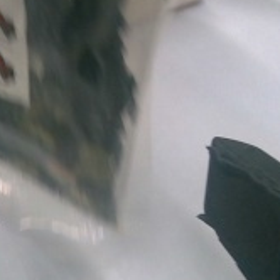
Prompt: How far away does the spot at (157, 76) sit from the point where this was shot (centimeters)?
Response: 27.7cm.

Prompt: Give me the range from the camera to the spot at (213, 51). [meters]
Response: 0.308m.

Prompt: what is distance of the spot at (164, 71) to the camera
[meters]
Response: 0.282m.

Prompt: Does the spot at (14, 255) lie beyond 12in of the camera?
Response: No.

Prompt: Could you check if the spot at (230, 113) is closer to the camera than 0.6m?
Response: Yes.

